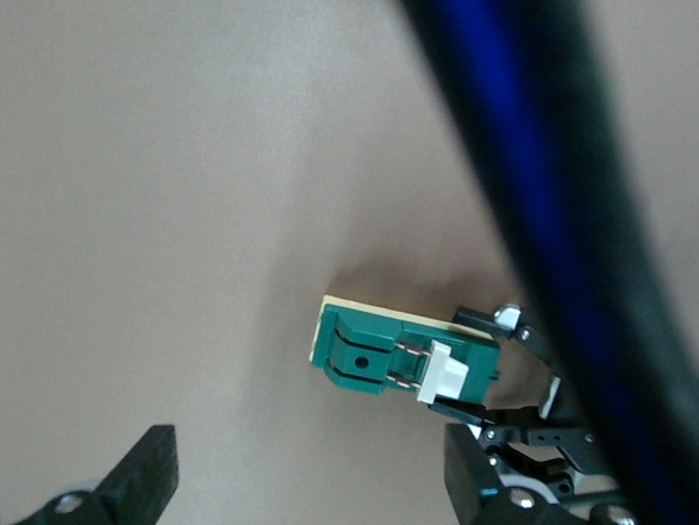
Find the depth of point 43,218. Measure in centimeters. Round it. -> 30cm.
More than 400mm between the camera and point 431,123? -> Nope.
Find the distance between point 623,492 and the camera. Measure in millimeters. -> 277mm.
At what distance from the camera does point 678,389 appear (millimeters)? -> 278mm.
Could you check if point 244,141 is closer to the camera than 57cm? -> Yep.
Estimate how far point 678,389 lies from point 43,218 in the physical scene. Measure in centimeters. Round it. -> 42cm.
